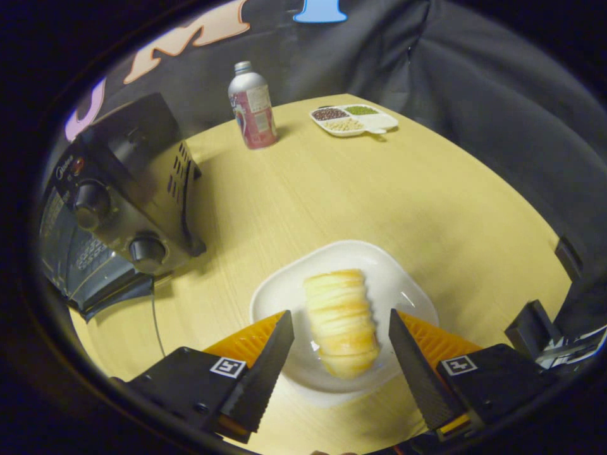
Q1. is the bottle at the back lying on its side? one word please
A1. no

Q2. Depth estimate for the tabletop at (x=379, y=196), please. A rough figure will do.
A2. About 229 mm.

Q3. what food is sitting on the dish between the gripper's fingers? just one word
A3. bread

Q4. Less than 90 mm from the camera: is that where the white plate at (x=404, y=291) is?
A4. Nope.

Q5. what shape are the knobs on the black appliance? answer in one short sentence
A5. the knobs are round.

